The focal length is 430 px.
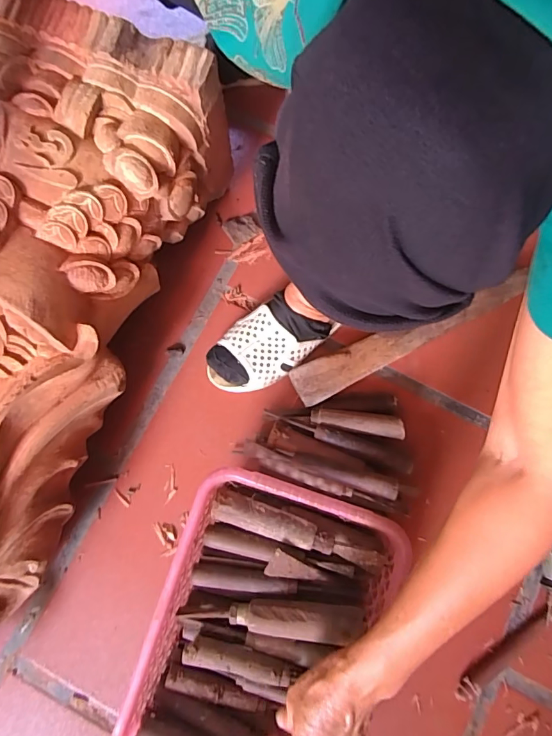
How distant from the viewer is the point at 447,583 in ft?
0.967

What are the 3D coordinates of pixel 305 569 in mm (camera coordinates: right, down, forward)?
(32, 216, 457)

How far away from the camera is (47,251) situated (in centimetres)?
40.3

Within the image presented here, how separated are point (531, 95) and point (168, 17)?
2.449ft

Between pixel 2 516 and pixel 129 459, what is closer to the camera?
pixel 2 516

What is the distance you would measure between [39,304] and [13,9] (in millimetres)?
280

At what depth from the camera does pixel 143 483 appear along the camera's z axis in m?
0.536

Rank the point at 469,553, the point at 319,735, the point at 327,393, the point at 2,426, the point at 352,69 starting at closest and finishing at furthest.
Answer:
1. the point at 352,69
2. the point at 469,553
3. the point at 319,735
4. the point at 2,426
5. the point at 327,393

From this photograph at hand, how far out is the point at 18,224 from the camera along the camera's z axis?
15.60 inches

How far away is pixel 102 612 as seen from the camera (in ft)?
1.670

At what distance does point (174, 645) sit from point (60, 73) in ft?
1.987

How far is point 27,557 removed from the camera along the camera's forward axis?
1.380 ft

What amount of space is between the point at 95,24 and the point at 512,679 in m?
0.821

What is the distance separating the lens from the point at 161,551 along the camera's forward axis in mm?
517

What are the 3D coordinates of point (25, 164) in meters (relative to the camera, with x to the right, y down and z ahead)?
(-0.227, -0.185, 0.388)

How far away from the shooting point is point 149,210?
0.448 m

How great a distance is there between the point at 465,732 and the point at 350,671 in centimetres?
29.0

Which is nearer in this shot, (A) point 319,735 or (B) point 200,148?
(A) point 319,735

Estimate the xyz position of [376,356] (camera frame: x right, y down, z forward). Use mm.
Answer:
(124, -14, 527)

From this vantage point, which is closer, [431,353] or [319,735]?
[319,735]

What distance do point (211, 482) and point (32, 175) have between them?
1.120ft

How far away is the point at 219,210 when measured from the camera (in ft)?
1.958

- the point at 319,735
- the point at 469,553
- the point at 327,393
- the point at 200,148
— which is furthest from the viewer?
the point at 327,393
